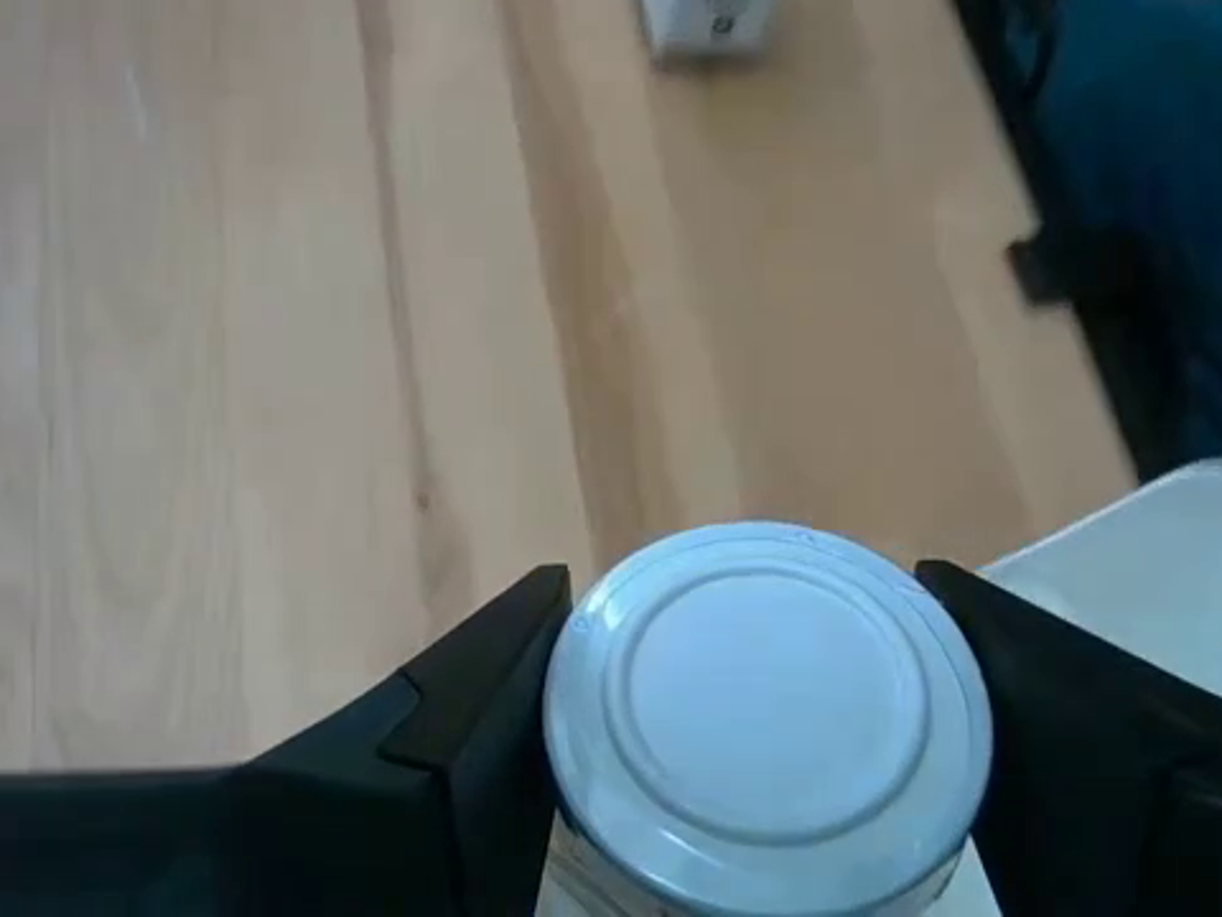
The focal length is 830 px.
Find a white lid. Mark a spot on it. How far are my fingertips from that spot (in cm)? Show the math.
Where the fingertips would meet: pixel (732, 611), depth ≈ 11.0 cm
White lid: pixel (770, 701), depth ≈ 7.9 cm
Forward = object depth − fingertip depth = 7.9 − 11.0 = -3.1 cm
Right of the fingertips ≈ 0.1 cm
Down from the fingertips ≈ 0.3 cm
Total distance = √(forward² + right² + down²) = √((-3.1)² + 0.1² + 0.3²) = 3.1 cm
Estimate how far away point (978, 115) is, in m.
0.313
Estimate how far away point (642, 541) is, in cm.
23.4
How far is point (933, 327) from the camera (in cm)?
27.7
